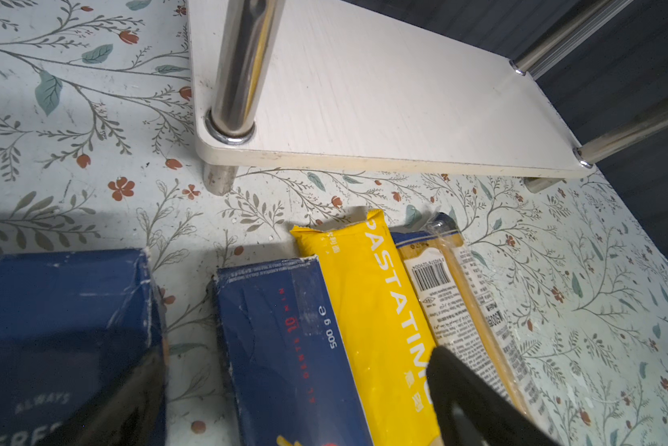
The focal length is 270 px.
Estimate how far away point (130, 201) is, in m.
0.19
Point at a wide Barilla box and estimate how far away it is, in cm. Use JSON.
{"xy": [298, 405], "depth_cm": 13.8}
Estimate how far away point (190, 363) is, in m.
0.16
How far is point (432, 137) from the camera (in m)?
0.25
